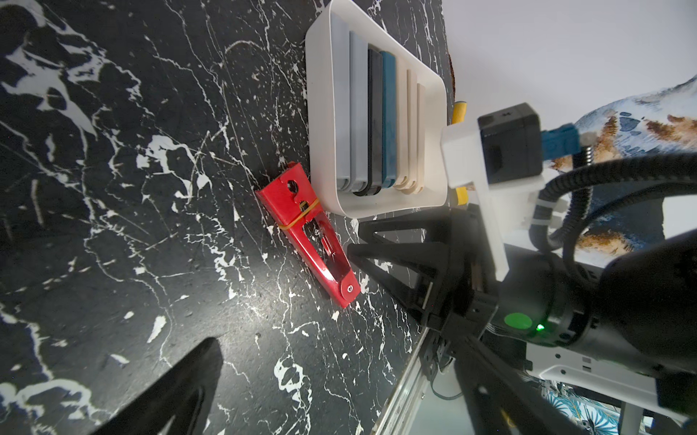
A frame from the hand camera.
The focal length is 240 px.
How far sideways must you move the gripper to be aligned with the white storage box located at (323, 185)? I'd say 0.015 metres left.
Estimate how much forward motion is left before the fingertips draw even with the white storage box. 0.146 metres from the fingertips.
how far is the white storage box off the gripper line vertically in the hand cam Just 0.009 metres up.
